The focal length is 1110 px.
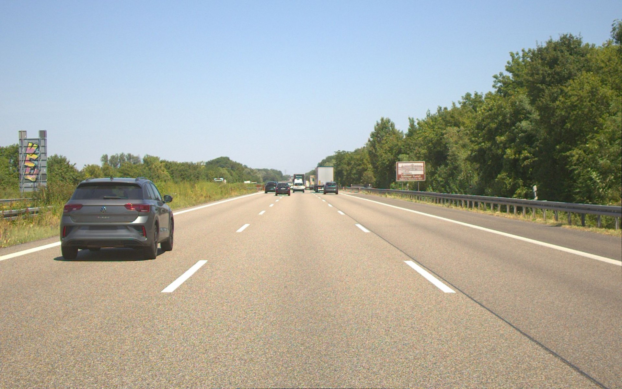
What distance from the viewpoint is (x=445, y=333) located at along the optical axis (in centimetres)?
1107

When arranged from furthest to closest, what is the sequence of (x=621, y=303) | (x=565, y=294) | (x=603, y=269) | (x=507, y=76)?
(x=507, y=76) > (x=603, y=269) > (x=565, y=294) > (x=621, y=303)

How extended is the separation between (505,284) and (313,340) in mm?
6221

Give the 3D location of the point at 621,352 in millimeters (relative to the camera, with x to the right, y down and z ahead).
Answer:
(2775, 1433, 9865)

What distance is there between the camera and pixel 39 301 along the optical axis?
44.9 ft

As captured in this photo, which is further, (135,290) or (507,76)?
(507,76)

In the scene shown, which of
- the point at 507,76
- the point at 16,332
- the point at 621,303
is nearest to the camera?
the point at 16,332

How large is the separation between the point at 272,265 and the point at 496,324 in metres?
8.31

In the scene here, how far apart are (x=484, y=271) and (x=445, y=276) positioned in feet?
3.41

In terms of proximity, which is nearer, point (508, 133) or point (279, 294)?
point (279, 294)

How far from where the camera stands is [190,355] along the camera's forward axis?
963cm

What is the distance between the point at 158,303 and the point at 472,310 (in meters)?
3.78

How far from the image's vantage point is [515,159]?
218 feet

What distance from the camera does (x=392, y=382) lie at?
8.40 m

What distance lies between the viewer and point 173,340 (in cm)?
1042

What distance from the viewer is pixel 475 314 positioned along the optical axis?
493 inches

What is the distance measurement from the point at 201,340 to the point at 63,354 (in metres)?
1.43

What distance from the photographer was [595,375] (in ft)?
28.5

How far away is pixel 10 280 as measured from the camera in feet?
54.2

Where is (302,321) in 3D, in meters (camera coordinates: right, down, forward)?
(-0.07, 1.39, 11.91)

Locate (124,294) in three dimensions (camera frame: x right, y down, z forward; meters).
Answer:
(-2.42, 1.35, 14.54)

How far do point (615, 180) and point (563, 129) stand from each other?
10.4 m

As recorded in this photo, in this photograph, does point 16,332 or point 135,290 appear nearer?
point 16,332
